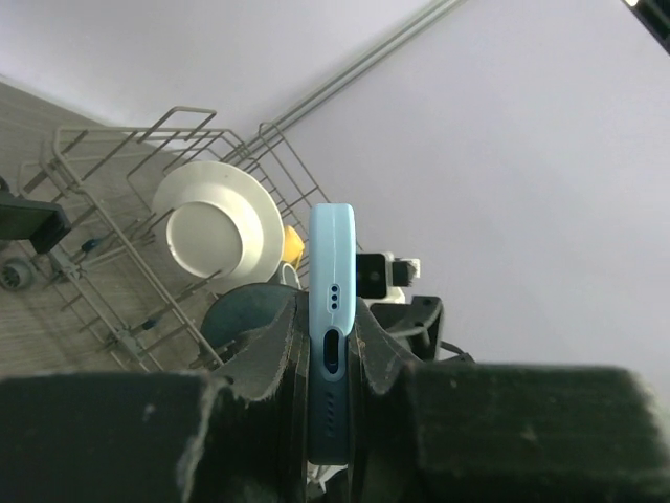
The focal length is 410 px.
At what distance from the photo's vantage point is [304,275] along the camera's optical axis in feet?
3.06

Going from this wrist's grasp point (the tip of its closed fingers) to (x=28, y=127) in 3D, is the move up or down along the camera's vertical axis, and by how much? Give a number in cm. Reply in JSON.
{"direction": "up", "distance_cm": 19.7}

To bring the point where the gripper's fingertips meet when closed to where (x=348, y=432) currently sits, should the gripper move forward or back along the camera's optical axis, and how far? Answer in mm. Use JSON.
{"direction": "back", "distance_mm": 49}

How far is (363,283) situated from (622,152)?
69.0 cm

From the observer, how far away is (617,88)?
0.78 metres

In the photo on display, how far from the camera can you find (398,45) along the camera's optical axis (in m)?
0.94

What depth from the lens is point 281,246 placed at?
589 mm

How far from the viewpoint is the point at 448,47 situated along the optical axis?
90.2 cm

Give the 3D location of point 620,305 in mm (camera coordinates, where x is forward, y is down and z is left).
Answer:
(756, 96, -529)

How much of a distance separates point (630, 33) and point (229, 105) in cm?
81.8

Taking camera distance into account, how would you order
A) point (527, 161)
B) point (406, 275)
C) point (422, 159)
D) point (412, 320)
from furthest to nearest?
point (422, 159)
point (527, 161)
point (406, 275)
point (412, 320)

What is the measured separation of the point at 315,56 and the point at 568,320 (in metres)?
0.75

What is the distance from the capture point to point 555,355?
78.7 centimetres

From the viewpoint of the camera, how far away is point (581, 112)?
802mm

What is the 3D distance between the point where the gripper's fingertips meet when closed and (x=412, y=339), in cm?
13.7

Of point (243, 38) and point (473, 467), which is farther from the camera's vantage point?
point (243, 38)

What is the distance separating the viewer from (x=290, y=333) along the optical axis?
10.4 cm

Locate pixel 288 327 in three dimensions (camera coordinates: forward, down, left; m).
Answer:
(0.108, 0.019, 0.012)

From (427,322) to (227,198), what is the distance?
1.178ft

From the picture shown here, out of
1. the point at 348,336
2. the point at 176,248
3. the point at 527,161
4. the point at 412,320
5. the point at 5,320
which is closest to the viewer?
the point at 348,336

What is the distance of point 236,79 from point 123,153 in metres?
0.28

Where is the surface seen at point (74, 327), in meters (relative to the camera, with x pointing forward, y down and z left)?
(0.476, 0.086, 0.306)

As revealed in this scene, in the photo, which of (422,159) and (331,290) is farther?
(422,159)

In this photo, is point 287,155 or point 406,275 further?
point 287,155

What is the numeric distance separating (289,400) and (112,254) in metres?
0.59

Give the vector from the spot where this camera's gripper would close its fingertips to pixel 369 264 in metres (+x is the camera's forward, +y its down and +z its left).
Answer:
(0.223, -0.008, -0.033)

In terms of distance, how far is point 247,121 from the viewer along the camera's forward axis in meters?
0.98
